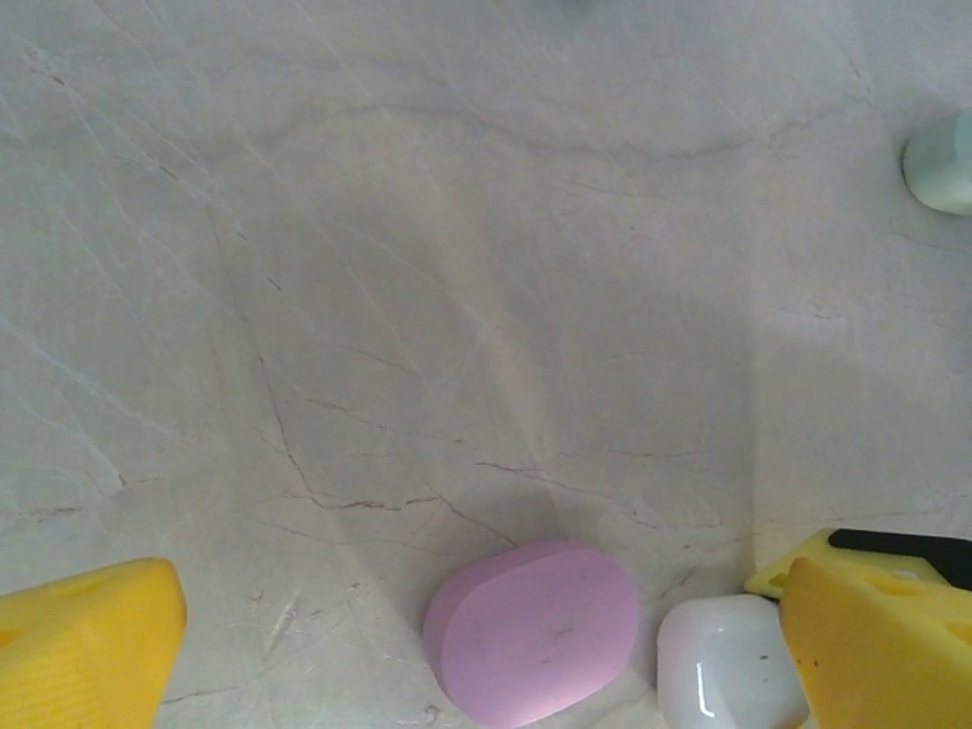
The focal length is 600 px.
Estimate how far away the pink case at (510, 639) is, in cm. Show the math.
Actual span ~ 6.0 cm
Endpoints: (435, 673), (633, 585)
Apparent span = sqrt((633 - 435)**2 + (673 - 585)**2) = 217 px
Distance from the camera = focal length * actual span / apparent span = 600 * 6.0 / 217 = 16.6 cm
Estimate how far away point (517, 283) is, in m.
0.19
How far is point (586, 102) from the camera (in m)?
0.20
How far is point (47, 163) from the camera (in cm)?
14.5
